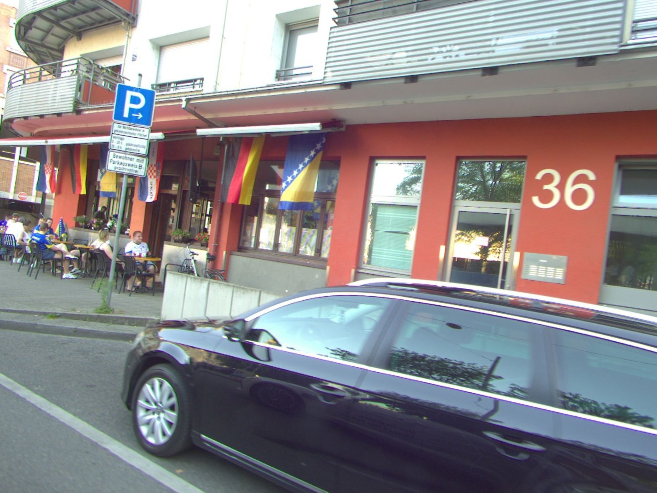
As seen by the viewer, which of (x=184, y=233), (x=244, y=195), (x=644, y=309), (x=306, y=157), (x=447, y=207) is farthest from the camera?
(x=184, y=233)

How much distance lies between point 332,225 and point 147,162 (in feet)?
12.4

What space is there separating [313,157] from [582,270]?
4962mm

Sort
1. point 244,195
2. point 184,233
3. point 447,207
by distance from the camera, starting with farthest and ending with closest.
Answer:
1. point 184,233
2. point 244,195
3. point 447,207

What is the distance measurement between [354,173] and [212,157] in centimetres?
402

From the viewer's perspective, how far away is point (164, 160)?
11115 mm

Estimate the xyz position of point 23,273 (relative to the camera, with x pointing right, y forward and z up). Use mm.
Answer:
(-7355, 10159, -647)

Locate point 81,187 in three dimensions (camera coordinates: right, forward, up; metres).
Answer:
(-7.34, 12.50, 1.68)

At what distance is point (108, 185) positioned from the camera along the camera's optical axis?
11.5 metres

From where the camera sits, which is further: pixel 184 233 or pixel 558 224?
pixel 184 233

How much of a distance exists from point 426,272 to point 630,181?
379cm

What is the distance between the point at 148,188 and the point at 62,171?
16.2 ft

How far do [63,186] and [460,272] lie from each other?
12.6 metres

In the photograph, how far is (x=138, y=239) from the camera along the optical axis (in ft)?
32.5

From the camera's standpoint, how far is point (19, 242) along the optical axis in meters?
10.3

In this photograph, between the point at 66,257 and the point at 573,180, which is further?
the point at 66,257

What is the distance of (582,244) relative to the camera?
5.61 meters

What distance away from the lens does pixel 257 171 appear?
889 centimetres

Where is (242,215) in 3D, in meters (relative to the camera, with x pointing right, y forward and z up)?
(-1.97, 9.54, 0.69)

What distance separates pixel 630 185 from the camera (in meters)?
6.82

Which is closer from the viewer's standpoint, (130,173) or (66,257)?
(130,173)

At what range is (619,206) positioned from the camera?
5538 mm

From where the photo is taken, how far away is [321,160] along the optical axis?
812 centimetres
